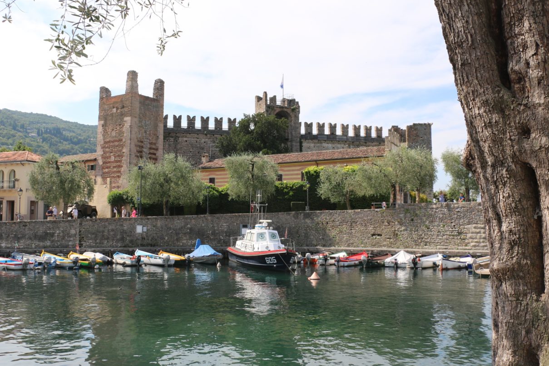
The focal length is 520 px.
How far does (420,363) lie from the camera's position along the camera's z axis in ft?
39.2

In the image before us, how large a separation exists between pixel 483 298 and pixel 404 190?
2047cm

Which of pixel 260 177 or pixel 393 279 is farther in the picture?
pixel 260 177

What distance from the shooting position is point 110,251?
1507 inches

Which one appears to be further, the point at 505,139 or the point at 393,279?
the point at 393,279

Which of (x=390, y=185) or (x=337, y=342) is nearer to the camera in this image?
(x=337, y=342)

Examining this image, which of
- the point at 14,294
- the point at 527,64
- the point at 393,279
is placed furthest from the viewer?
the point at 393,279

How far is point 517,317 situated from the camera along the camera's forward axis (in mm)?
4580

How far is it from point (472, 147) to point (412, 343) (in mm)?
10049

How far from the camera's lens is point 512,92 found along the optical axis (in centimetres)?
439

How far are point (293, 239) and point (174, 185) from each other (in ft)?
34.6

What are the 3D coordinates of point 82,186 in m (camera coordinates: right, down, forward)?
(-15.68, 0.32, 42.27)

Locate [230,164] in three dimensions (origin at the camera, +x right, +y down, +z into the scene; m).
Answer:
(-3.50, -1.50, 41.43)

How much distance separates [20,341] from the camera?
13928 millimetres

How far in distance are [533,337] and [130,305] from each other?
55.7 feet

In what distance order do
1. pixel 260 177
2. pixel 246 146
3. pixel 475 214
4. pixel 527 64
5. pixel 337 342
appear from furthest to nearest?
pixel 246 146 > pixel 260 177 > pixel 475 214 > pixel 337 342 > pixel 527 64

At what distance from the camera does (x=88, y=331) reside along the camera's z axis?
49.5 ft

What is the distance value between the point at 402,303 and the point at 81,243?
27306mm

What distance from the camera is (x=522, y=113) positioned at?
4.29 meters

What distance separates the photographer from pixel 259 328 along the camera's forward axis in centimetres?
1565

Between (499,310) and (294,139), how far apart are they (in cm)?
5539

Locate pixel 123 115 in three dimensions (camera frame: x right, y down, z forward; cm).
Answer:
(-1384, -618, 4745)

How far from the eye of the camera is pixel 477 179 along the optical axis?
4.86 m
